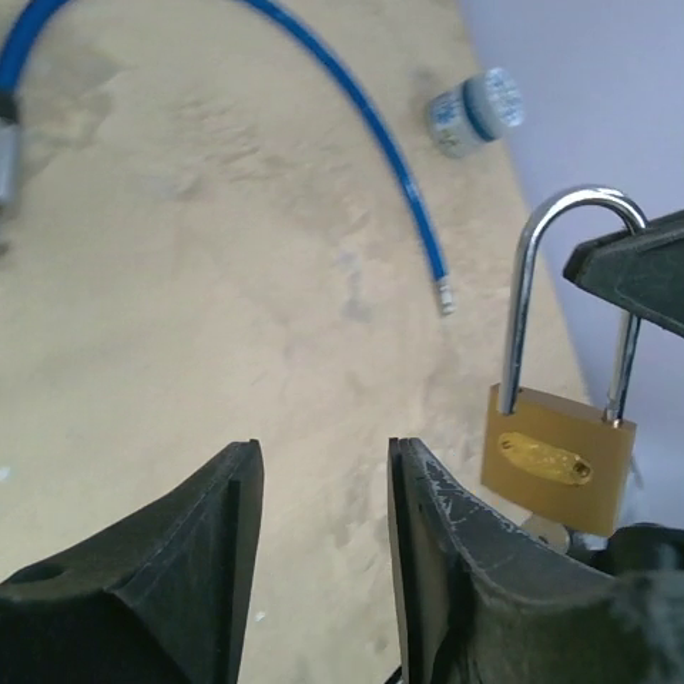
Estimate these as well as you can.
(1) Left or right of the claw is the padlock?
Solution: Right
